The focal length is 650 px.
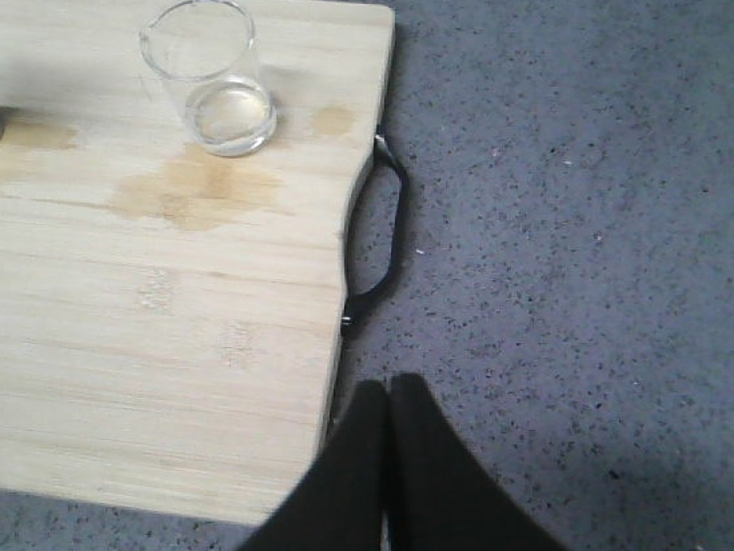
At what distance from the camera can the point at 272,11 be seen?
36.9cm

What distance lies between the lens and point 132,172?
12.90 inches

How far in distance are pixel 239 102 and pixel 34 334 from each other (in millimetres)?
138

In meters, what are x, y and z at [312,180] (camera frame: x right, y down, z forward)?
(-0.026, -0.046, 0.319)

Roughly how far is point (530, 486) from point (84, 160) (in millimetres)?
260

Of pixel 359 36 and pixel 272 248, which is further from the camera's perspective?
pixel 359 36

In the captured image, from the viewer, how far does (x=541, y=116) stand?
34.8cm

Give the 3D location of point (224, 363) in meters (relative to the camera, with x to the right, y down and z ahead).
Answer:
(-0.060, 0.037, 0.281)

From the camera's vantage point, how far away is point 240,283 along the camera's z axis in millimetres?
297

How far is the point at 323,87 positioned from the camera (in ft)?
1.13

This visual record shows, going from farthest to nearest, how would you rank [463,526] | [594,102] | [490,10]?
[490,10] > [594,102] > [463,526]

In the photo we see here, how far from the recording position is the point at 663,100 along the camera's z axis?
34.7cm

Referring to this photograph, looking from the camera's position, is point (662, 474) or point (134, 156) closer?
point (662, 474)

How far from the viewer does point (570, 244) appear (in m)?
0.31

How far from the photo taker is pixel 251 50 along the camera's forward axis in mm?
289

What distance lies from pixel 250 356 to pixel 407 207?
4.31 inches

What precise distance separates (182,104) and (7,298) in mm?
116

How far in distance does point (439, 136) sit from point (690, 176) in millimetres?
129

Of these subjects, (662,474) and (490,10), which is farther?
(490,10)

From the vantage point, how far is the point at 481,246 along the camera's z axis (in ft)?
1.04

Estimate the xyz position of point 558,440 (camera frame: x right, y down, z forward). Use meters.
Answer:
(0.081, 0.069, 0.276)

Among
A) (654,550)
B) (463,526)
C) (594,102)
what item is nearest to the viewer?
(463,526)

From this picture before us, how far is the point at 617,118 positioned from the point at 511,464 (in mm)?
193
